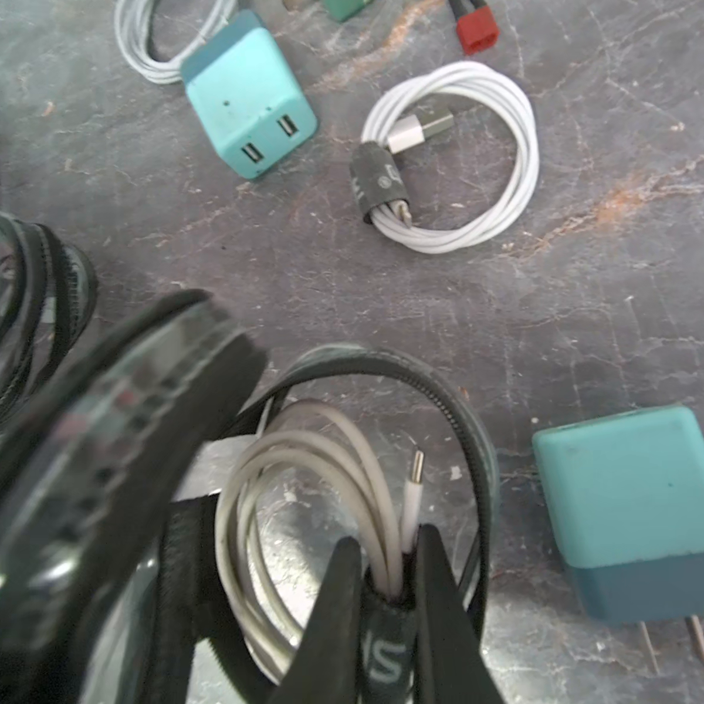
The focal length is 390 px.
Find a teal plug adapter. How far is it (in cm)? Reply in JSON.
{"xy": [240, 81], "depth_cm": 15.4}
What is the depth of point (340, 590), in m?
0.071
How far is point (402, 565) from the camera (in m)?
0.085
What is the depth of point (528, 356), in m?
0.138
